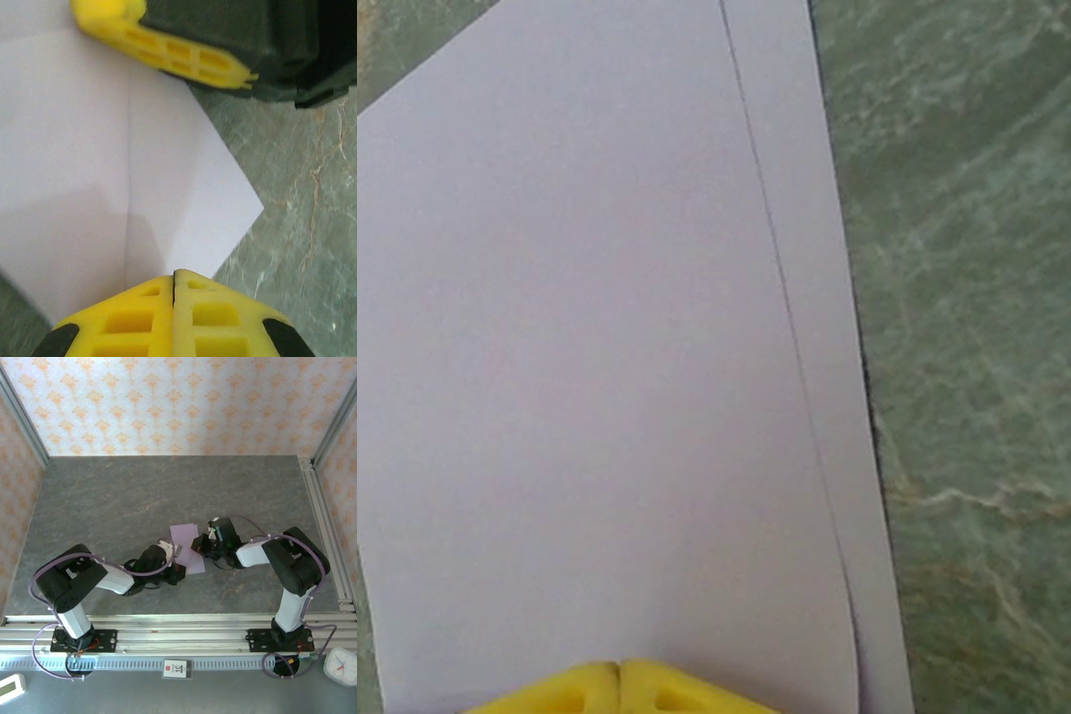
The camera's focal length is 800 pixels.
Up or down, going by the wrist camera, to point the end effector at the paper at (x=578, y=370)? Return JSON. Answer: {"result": "up"}
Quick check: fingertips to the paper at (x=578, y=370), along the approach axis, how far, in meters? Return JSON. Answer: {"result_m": 0.031}
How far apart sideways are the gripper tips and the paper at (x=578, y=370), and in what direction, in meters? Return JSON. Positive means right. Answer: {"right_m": -0.007}
